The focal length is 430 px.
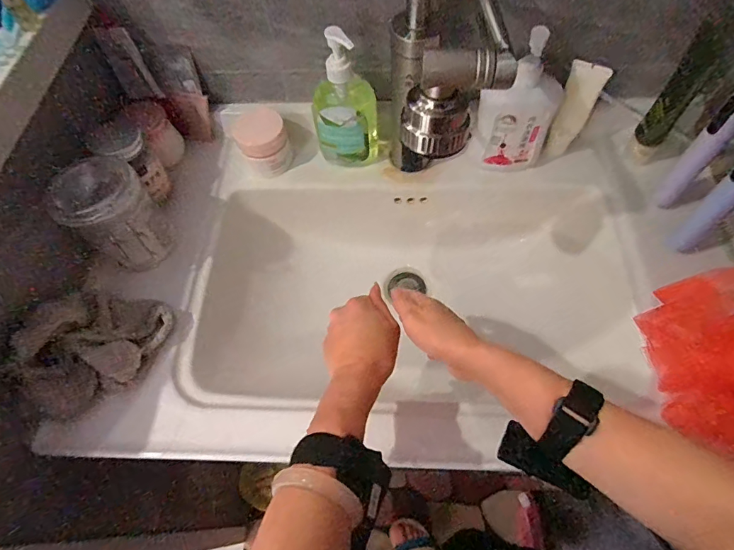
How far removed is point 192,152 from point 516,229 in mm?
501

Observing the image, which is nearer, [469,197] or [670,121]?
[670,121]

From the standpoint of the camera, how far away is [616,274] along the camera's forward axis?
1.812 ft

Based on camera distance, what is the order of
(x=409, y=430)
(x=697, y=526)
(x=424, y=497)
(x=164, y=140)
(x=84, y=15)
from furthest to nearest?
(x=164, y=140) > (x=84, y=15) > (x=409, y=430) > (x=424, y=497) > (x=697, y=526)

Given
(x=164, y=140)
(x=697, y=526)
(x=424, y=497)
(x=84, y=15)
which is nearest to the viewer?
(x=697, y=526)

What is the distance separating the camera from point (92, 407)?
459 mm

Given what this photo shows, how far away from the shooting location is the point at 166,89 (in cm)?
59.5

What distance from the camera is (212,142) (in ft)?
2.157

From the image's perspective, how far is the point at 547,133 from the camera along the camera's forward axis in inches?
23.34

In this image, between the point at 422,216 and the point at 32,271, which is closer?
the point at 32,271

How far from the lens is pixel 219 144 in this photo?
2.160 feet

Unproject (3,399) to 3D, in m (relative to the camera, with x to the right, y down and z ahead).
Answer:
(-0.354, 0.121, 0.421)

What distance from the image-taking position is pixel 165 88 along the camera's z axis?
594 mm

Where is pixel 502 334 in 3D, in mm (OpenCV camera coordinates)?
(202, 88, 642)

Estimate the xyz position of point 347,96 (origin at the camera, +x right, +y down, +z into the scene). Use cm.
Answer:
(-2.5, -23.0, 55.7)

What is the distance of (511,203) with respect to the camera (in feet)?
2.100

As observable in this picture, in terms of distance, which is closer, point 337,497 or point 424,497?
point 337,497

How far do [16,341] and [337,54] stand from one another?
45.3 centimetres

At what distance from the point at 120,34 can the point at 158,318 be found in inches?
14.02

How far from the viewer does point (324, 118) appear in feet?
1.821

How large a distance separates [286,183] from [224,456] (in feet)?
1.239

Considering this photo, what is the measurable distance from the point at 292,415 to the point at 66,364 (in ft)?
0.794

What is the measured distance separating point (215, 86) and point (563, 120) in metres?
0.489
